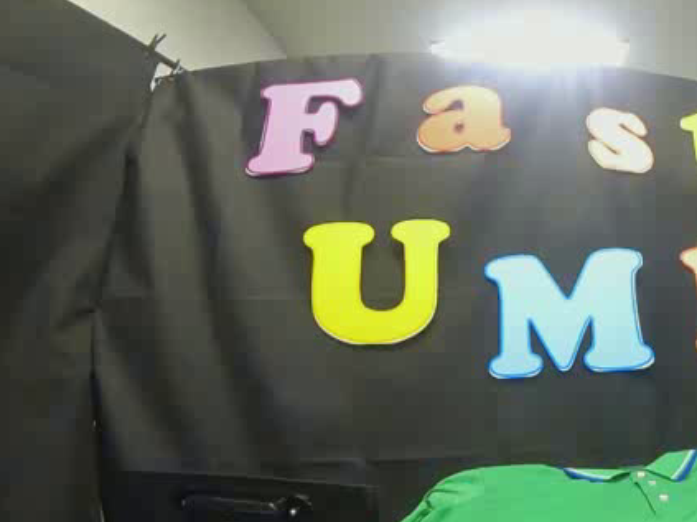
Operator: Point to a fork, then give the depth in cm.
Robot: can't see any fork
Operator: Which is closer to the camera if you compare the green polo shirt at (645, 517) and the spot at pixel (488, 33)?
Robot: the green polo shirt at (645, 517)
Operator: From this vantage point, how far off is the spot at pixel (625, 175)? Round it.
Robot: 119 cm
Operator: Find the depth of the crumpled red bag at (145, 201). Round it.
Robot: no crumpled red bag in this image
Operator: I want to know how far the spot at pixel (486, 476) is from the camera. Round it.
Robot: 50 cm
